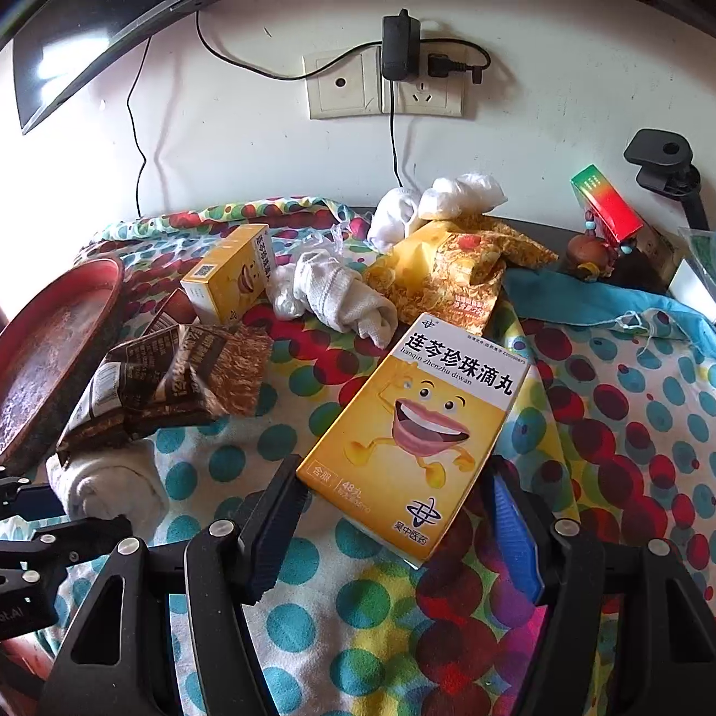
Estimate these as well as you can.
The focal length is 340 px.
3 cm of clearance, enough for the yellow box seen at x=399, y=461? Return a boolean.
False
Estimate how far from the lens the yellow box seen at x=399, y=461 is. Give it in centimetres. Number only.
10.6
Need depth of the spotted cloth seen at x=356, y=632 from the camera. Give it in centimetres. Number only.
11.9
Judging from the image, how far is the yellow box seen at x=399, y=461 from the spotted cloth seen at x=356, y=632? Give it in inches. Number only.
3.6
